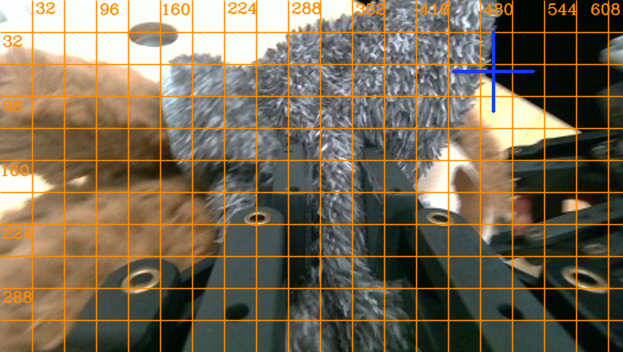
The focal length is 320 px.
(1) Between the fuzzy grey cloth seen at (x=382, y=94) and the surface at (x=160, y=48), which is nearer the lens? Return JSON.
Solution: {"estimate": "fuzzy grey cloth seen at (x=382, y=94)"}
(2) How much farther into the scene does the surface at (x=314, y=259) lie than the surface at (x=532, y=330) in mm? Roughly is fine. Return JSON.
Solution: {"estimate_mm": 43}
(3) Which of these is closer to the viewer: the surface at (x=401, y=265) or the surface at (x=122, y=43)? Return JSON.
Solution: {"estimate": "surface at (x=401, y=265)"}
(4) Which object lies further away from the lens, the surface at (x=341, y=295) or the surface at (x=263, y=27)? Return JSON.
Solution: {"estimate": "surface at (x=263, y=27)"}
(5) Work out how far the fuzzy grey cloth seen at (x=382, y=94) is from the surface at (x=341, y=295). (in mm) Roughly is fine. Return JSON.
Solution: {"estimate_mm": 63}
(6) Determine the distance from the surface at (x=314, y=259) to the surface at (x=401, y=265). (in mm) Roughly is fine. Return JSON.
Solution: {"estimate_mm": 23}
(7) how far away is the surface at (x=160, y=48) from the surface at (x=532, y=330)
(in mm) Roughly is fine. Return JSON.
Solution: {"estimate_mm": 354}
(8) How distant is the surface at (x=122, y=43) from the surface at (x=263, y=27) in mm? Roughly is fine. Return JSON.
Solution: {"estimate_mm": 145}
